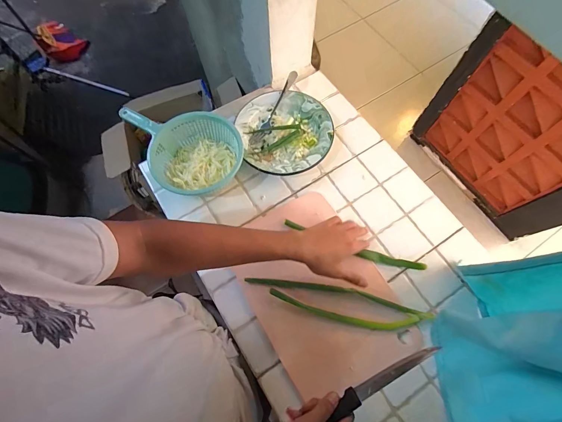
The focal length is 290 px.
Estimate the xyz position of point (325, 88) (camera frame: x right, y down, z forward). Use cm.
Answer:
(11.3, -31.0, 72.7)

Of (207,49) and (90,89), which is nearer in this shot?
(207,49)

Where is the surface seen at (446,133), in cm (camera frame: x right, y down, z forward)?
(87.1, -40.7, 151.8)

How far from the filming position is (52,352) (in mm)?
190

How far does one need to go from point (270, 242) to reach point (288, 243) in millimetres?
28

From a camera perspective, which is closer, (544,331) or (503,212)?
(544,331)

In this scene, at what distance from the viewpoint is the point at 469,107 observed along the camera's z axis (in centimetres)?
131.8

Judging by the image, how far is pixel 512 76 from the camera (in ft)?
3.65

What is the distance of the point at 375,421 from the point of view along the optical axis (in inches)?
18.66

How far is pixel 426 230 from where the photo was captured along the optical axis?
23.13 inches

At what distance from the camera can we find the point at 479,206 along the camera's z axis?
157.0cm

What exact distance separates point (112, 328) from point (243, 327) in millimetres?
301

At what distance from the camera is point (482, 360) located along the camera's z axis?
16.71 inches

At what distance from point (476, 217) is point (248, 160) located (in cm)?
150.6

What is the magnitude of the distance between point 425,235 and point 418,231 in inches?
0.61

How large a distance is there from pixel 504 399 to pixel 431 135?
1.50 m

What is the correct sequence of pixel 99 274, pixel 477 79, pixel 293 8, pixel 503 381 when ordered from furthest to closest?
pixel 477 79
pixel 293 8
pixel 503 381
pixel 99 274

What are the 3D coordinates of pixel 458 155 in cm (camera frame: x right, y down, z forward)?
(94.7, -29.7, 153.2)

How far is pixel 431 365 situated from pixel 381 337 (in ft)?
0.30

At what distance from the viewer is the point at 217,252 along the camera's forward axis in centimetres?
41.3

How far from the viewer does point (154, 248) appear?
1.205 ft

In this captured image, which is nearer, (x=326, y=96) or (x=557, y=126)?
(x=326, y=96)

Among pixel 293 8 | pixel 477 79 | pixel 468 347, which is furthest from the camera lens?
pixel 477 79
